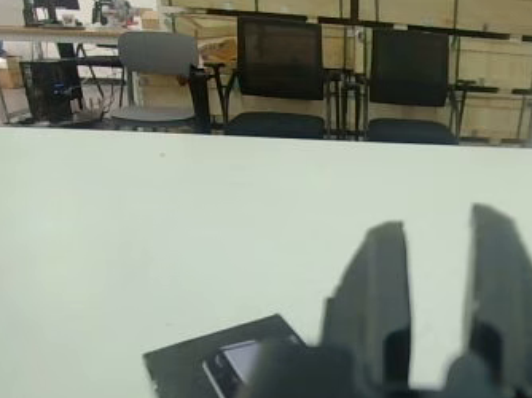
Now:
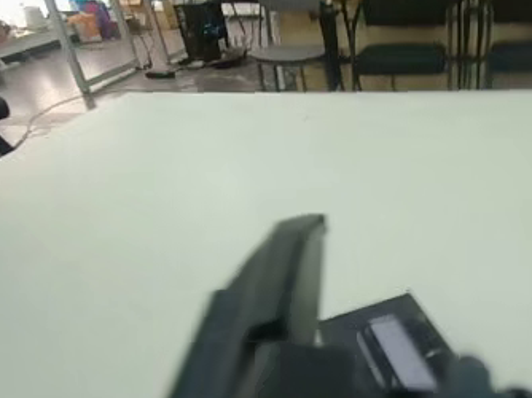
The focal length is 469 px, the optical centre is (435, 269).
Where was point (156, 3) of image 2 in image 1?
[0, 61]
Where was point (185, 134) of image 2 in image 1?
[3, 167]
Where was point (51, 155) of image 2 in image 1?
out of view
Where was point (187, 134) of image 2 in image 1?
[6, 167]
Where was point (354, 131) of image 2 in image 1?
[220, 171]
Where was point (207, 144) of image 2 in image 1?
[31, 177]
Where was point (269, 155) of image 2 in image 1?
[112, 190]
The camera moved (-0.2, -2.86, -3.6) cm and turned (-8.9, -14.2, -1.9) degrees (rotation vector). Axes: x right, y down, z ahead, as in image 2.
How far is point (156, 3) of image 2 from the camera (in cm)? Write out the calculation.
Match in image 1: (0, 61)
Lens distortion: too large to triangulate
Estimated depth: about 316.9 cm
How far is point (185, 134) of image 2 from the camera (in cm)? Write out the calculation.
Match in image 1: (3, 167)
Lens distortion: too large to triangulate
Estimated depth: about 56.5 cm
